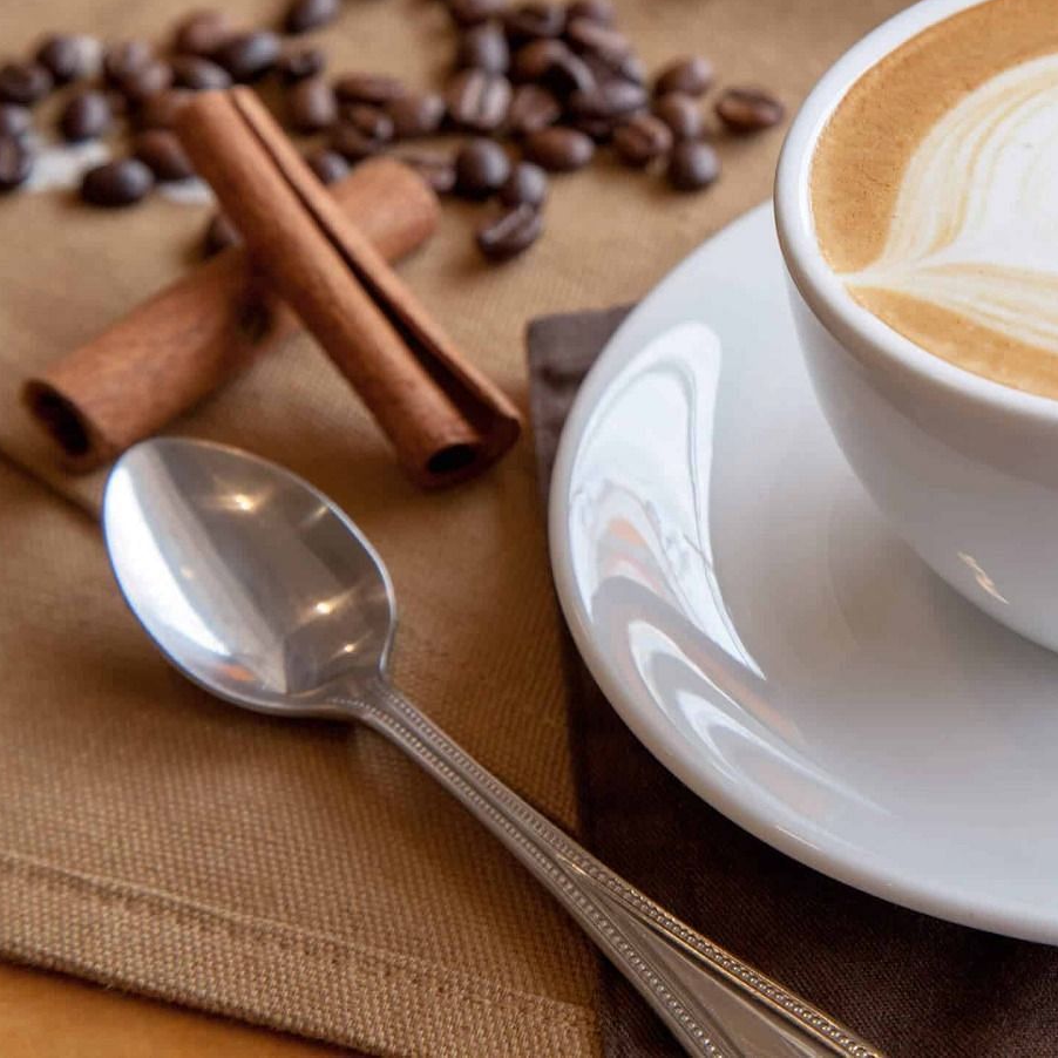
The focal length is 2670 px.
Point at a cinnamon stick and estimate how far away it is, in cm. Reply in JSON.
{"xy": [203, 332], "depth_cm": 39.9}
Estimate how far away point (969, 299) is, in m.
0.301
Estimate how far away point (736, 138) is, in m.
0.451
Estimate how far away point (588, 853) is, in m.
0.313
